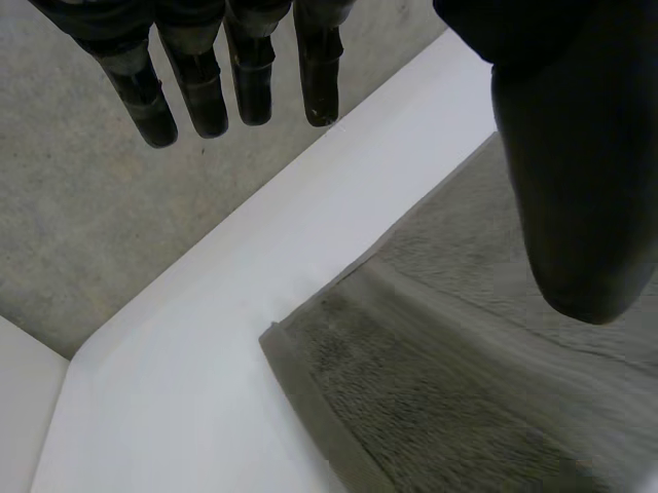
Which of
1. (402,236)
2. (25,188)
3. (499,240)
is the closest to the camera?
(499,240)

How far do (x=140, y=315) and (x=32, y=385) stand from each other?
14.4 centimetres

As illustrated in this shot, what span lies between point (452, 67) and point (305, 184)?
0.255 meters

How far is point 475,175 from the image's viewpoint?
32.1 cm

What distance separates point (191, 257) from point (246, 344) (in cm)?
30.5

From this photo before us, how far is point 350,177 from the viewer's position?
0.465 m

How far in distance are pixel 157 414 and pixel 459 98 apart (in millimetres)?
436

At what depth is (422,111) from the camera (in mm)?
486

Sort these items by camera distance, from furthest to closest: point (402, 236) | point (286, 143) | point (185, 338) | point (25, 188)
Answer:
point (286, 143), point (25, 188), point (185, 338), point (402, 236)

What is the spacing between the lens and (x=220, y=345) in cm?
36.1

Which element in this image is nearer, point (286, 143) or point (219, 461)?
point (219, 461)

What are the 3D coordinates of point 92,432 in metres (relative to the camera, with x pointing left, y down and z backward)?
(0.230, 0.177, -0.386)

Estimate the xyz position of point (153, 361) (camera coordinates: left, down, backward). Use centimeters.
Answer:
(18.4, 11.6, -41.9)

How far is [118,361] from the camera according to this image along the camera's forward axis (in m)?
0.475

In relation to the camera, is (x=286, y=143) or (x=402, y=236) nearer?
(x=402, y=236)

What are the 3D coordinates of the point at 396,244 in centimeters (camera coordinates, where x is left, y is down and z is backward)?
(-5.1, -0.4, -31.3)

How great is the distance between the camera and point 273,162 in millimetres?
662

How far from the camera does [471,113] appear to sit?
0.401 m

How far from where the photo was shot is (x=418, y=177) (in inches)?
14.54

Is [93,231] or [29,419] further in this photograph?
[93,231]

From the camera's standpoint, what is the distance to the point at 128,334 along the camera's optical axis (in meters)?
0.523

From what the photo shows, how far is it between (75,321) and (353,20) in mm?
644

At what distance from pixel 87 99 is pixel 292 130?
0.292 metres
